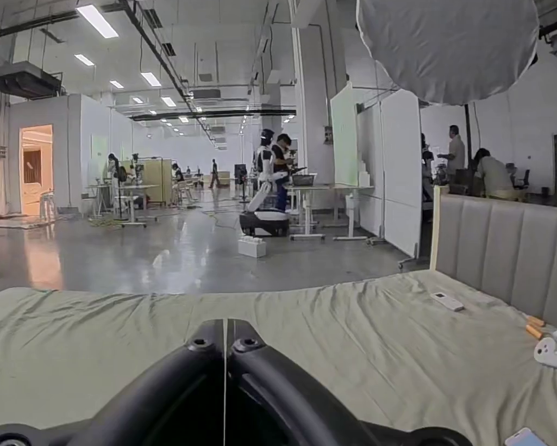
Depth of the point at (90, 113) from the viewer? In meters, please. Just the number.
6.157
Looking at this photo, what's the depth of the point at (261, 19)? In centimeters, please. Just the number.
659.0
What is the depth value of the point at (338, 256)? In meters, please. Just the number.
3.454
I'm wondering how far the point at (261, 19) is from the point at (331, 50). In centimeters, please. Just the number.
216.7
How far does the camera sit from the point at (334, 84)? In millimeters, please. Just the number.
6069
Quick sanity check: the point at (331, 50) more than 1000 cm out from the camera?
Nope
